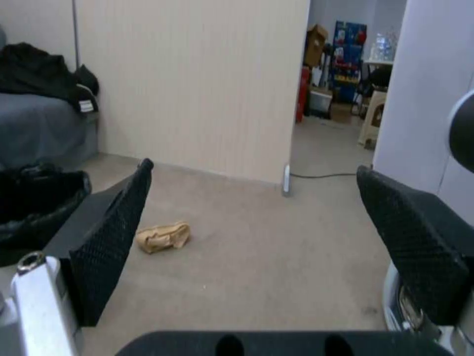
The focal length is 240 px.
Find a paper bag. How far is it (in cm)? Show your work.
Pixel: (164, 237)
Endpoints: (136, 243), (190, 232)
Size in the image = √((190 - 136)² + (243 - 232)²) = 55 px
Physical size ≈ 18.6 cm
Depth = focal length · physical size / size in the image = 240 · 18.6 / 55 = 81.2 cm
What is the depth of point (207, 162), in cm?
149.6
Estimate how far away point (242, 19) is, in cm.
128.8
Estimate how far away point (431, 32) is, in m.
1.113
